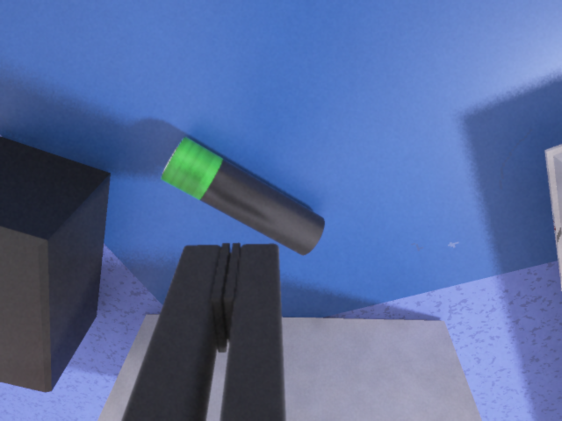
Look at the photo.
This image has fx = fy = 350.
Looking at this photo, what's the depth of the point at (380, 372)? Reply in plain English.
The range from the camera to the point at (380, 372) is 129mm.

In this image, which is closer: the point at (425, 120) or the point at (494, 261)? Reply in plain English.
Weighing the point at (425, 120) against the point at (494, 261) for camera distance, the nearer is the point at (425, 120).

Which is farther from the spot the photo was taken from, the point at (83, 322) or the block @ (47, 260)? Reply in plain English.
Depth comparison of the point at (83, 322) and the block @ (47, 260): the farther is the point at (83, 322).

